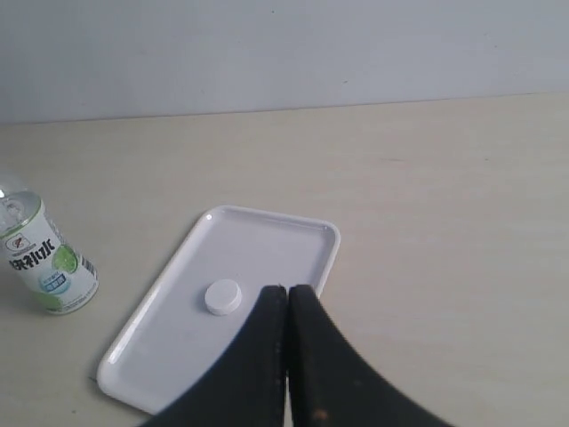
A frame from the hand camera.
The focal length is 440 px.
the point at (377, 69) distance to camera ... 26.5 inches
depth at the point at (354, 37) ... 25.3 inches
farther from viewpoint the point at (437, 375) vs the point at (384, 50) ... the point at (384, 50)
